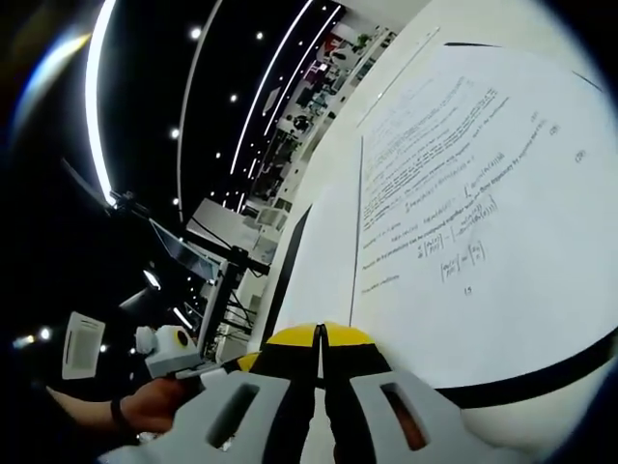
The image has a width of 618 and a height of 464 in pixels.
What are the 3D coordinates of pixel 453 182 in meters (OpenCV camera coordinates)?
(0.067, -0.027, 0.081)

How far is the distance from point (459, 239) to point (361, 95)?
0.630m

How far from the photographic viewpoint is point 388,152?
167 millimetres

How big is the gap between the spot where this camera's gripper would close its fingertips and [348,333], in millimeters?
37

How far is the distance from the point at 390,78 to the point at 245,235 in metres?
4.354

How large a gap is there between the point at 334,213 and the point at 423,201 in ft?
0.491

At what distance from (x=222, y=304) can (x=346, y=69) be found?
4525 millimetres

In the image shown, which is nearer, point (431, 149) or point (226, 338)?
point (431, 149)

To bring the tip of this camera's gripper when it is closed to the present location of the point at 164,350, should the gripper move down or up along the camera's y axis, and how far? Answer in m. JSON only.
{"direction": "down", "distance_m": 0.077}

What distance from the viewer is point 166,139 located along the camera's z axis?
7.637 feet

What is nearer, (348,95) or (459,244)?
(459,244)

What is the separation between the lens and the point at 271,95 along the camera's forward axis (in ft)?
16.190

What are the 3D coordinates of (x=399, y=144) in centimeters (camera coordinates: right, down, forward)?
(7.0, -7.9, 15.2)

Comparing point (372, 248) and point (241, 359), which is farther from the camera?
point (241, 359)

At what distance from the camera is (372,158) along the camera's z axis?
0.657 ft

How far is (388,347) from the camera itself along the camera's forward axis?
0.259 ft

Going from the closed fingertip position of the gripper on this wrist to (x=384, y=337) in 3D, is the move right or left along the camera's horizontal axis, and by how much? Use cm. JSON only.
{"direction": "right", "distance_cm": 2.8}

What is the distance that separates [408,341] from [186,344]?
0.277 meters

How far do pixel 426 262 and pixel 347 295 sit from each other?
2.67 inches

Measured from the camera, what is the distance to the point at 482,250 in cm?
5.6

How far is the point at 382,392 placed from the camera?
0.163ft

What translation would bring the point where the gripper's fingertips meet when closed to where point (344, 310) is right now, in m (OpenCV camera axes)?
(0.014, -0.012, 0.004)

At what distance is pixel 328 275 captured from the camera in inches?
7.15

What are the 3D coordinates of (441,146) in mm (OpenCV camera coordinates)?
(75, -54, 98)

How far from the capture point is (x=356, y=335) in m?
0.090

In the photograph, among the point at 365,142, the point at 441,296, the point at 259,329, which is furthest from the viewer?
the point at 259,329

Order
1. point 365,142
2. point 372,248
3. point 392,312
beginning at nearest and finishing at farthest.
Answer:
point 392,312 < point 372,248 < point 365,142
